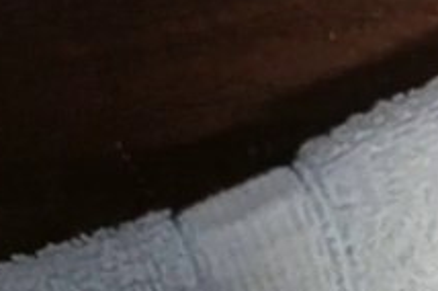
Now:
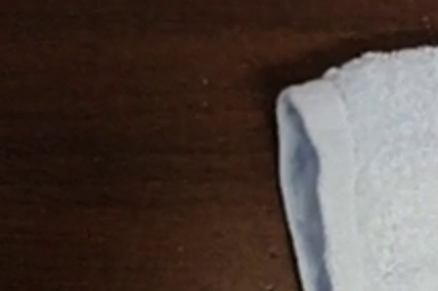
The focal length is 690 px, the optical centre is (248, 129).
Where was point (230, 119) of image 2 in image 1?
out of view
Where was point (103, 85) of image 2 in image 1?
out of view
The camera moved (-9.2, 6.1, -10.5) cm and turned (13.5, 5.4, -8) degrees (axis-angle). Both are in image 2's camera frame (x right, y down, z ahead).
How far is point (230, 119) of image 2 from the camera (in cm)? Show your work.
Match in image 1: out of view, so can't triangulate
Estimated depth ≈ 19.6 cm
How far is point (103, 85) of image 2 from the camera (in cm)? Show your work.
Match in image 1: out of view, so can't triangulate
Estimated depth ≈ 18.7 cm
